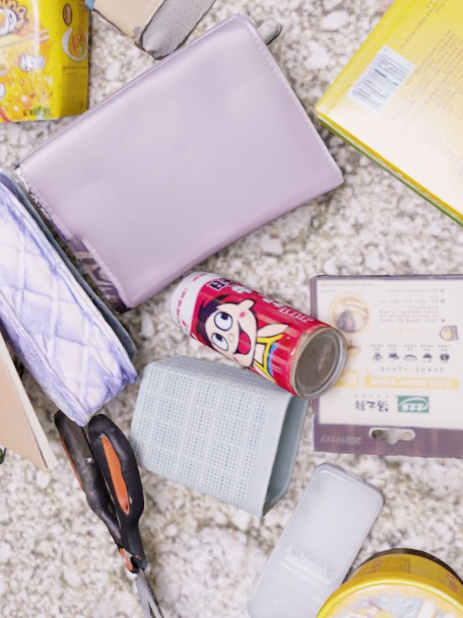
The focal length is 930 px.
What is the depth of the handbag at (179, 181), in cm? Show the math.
Edge pixels: (59, 238), (296, 95)
Actual size ≈ 20.4 cm
Size in pixels = √((296 - 59)² + (238 - 95)²) = 277 px
Distance from the camera = focal length × actual size / size in pixels = 930 × 20.4 / 277 = 68.5 cm
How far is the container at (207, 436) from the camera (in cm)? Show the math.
Edge pixels: (136, 396), (294, 461)
Actual size ≈ 12.7 cm
Size in pixels = √((294 - 136)² + (461 - 396)²) = 171 px
Distance from the camera = focal length × actual size / size in pixels = 930 × 12.7 / 171 = 69.1 cm
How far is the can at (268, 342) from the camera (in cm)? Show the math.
Edge pixels: (173, 290), (341, 373)
Actual size ≈ 13.5 cm
Size in pixels = √((341 - 173)² + (373 - 290)²) = 187 px
Distance from the camera = focal length × actual size / size in pixels = 930 × 13.5 / 187 = 67.1 cm
